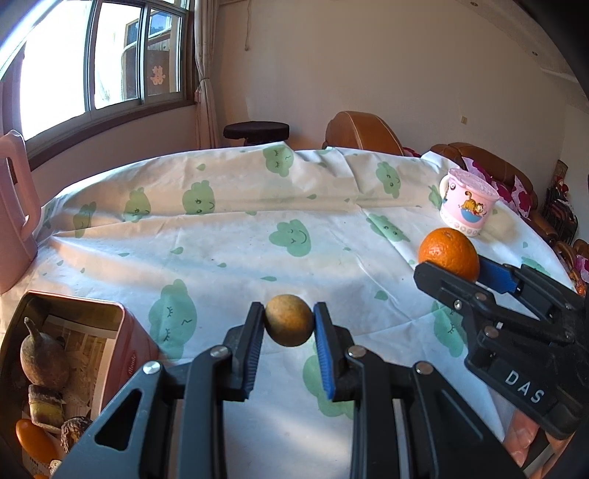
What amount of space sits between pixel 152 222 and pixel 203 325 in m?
0.163

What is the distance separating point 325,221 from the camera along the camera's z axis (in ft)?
0.890

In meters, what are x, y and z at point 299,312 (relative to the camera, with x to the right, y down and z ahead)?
(0.005, 0.029, 0.105)

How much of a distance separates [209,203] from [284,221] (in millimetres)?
99

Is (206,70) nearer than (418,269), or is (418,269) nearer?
(418,269)

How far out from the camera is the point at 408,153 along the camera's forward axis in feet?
4.009

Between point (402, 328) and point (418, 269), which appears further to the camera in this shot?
point (402, 328)

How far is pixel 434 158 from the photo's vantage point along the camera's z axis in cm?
38.4

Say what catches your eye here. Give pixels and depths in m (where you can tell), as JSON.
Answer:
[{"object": "pink tin box", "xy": [128, 350], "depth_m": 0.095}, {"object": "small brown-yellow round fruit", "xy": [289, 320], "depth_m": 0.103}, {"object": "brown pear-shaped fruit", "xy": [41, 359]}]

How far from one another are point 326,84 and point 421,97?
103.5 cm

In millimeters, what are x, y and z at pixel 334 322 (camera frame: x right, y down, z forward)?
(35, 53, 162)

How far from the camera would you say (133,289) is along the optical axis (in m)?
0.169

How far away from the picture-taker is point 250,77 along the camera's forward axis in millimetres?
1759

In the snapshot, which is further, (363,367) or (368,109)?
(368,109)

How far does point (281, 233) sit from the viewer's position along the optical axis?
0.812 feet

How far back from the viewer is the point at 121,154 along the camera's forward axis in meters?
1.011

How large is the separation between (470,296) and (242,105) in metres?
2.507

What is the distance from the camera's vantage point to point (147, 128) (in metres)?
1.179
